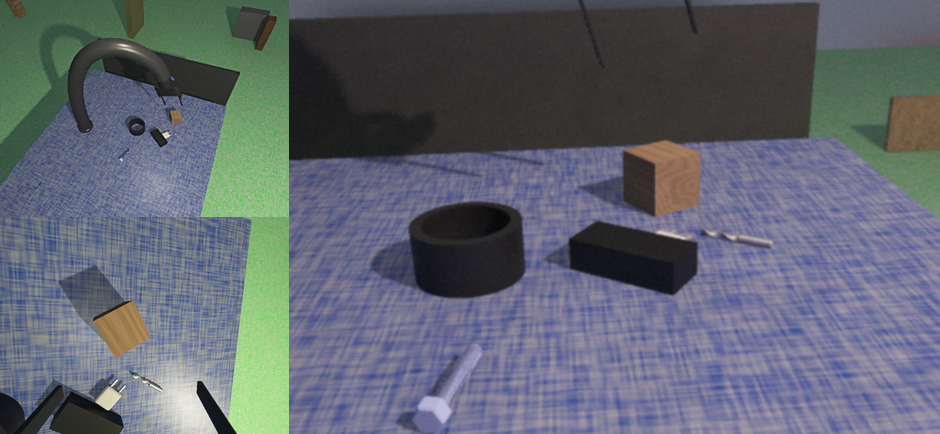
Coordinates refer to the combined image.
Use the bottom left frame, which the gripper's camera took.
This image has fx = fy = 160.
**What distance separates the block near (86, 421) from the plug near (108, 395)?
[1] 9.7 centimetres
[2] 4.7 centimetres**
[2]

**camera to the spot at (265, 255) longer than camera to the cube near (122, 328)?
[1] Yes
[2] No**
[1]

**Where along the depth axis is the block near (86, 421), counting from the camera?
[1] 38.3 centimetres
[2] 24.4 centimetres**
[2]

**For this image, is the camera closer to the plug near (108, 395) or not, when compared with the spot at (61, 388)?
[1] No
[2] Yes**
[1]

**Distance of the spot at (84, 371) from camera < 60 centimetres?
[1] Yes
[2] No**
[1]

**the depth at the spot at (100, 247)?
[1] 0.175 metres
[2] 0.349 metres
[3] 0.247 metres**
[3]

